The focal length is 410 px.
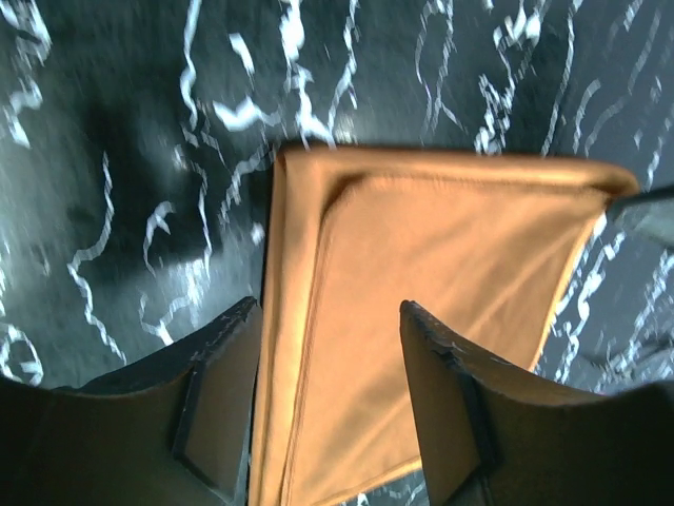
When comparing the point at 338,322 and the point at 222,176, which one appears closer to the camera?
the point at 222,176

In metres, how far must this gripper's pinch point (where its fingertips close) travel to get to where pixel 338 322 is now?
0.060

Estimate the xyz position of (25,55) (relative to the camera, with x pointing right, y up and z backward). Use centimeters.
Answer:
(-8.8, 5.7, -11.4)

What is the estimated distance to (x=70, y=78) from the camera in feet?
0.397

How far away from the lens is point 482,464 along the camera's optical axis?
7.0cm

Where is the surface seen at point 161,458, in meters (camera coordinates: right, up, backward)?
(-0.028, -0.032, -0.065)

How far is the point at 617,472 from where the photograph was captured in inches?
1.69

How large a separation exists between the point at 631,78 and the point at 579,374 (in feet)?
0.936

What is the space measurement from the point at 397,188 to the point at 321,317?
72 mm

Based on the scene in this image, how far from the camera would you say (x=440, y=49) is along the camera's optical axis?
7.02 inches

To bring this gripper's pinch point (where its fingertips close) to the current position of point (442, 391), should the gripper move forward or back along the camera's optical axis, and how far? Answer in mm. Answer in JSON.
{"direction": "back", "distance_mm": 53}

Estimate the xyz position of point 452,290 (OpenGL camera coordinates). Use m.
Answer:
(0.068, -0.020, -0.245)

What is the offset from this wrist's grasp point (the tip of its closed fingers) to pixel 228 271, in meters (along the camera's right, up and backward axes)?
(-0.044, 0.013, -0.023)

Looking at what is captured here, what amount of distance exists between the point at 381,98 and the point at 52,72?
117 millimetres

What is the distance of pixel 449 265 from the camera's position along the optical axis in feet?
0.768

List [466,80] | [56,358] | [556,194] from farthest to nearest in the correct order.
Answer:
[556,194]
[466,80]
[56,358]

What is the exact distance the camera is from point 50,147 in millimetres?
125

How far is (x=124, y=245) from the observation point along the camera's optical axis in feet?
0.485

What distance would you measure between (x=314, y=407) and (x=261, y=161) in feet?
0.449

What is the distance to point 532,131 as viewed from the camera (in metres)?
0.228

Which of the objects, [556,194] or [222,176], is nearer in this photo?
[222,176]

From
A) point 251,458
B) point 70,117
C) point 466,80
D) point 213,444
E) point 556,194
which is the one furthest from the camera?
point 556,194

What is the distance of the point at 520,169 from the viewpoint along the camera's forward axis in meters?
0.225

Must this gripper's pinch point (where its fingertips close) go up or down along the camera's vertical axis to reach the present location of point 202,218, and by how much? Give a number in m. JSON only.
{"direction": "up", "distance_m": 0.034}

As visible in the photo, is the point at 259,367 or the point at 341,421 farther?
the point at 341,421

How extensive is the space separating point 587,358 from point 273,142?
15.45 inches

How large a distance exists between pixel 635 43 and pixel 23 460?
1.062 ft
